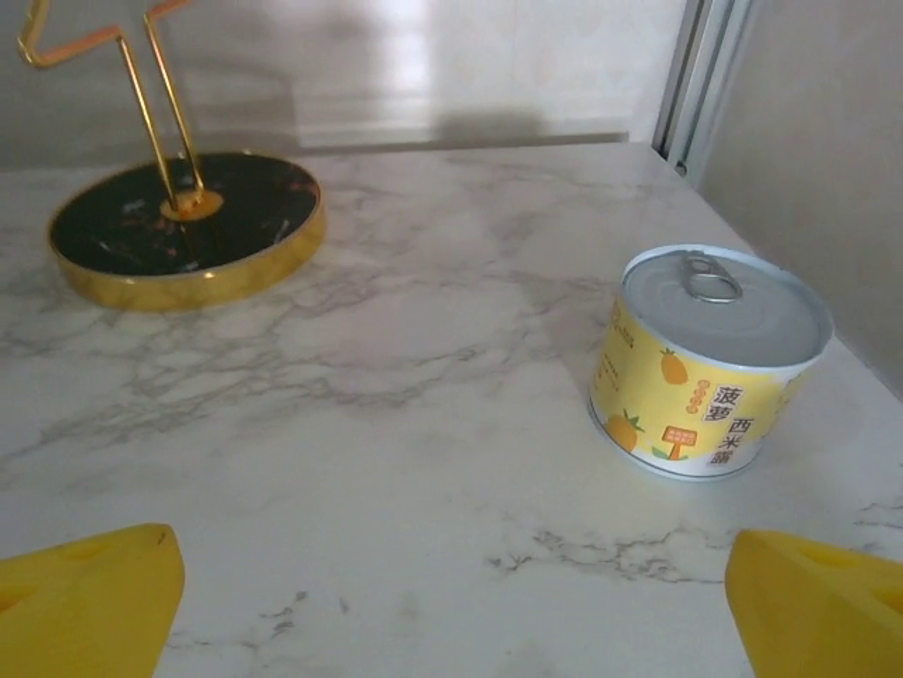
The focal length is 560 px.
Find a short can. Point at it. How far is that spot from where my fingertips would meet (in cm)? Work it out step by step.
Where the fingertips would meet: at (454, 558), depth: about 9.3 cm
Short can: at (713, 360), depth: about 18.3 cm
Ahead = object depth - fingertip depth = 18.3 - 9.3 = 9.0 cm
Right of the fingertips: about 8.6 cm
Down from the fingertips: about -3.0 cm
Total distance = sqrt(ahead^2 + right^2 + down^2) = sqrt(9.0^2 + 8.6^2 + (-3.0)^2) = 12.8 cm
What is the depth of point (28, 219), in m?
0.355
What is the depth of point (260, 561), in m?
0.191
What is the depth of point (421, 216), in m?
0.366
